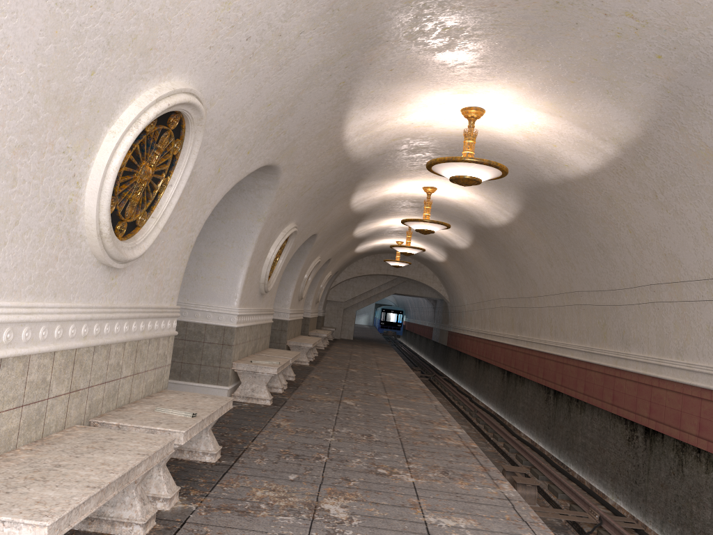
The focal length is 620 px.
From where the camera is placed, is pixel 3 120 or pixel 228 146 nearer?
pixel 3 120

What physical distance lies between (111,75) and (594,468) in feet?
31.5

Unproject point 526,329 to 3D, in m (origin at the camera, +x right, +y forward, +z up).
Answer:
(4.02, 14.59, -1.47)

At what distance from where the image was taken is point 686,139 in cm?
596

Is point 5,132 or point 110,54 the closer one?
point 5,132

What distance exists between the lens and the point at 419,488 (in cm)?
503

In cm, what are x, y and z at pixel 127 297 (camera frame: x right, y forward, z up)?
(-159, 429, -21)

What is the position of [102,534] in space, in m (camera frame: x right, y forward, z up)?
(-1.39, 3.38, -1.46)

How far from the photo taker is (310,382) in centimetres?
1106

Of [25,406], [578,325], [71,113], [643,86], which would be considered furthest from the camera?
[578,325]

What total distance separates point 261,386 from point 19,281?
5.56 meters

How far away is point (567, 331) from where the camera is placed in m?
11.7

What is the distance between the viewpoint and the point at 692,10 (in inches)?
178

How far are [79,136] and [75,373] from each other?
141 cm

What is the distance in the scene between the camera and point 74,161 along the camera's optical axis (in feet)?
10.2

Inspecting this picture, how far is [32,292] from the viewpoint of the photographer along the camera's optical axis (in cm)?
304

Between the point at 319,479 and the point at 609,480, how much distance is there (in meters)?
6.30

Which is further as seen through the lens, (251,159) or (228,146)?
(251,159)

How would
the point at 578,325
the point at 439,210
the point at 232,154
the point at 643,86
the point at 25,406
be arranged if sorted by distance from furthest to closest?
the point at 439,210, the point at 578,325, the point at 643,86, the point at 232,154, the point at 25,406

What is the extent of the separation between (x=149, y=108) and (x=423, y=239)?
17.1m

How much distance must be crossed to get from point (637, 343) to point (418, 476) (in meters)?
4.85

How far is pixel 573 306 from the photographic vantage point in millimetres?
11324

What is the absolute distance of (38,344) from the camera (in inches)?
124
